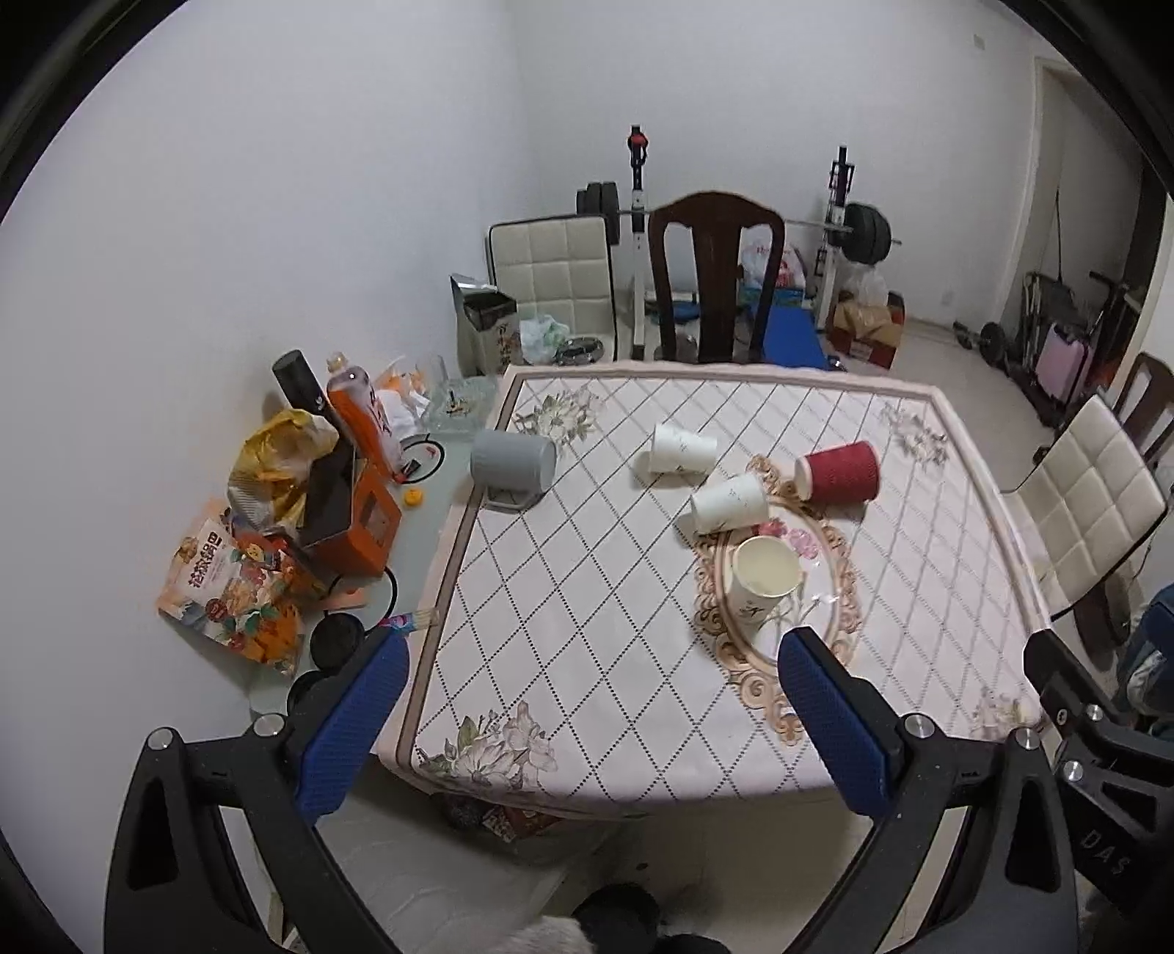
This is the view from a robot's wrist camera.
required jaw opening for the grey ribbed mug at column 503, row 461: 11.7 cm
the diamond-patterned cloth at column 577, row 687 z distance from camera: 46.1 cm
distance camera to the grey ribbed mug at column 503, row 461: 59.4 cm
